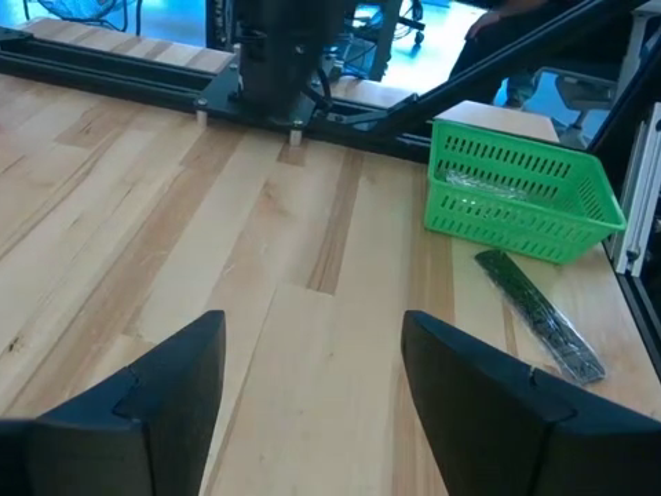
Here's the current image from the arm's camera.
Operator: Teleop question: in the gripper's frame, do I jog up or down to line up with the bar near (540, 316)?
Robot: down
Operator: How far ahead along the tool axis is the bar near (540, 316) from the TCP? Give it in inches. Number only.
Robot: 8.1
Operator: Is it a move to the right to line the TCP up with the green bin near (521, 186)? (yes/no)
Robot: yes
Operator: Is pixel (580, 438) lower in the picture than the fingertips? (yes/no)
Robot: yes
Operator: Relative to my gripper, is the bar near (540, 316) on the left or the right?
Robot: right
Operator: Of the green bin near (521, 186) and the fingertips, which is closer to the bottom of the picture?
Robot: the fingertips
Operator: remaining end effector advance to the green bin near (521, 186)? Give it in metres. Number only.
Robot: 0.344
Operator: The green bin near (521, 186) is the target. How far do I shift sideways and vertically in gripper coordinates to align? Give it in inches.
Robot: 9.0 right, then 1.4 down
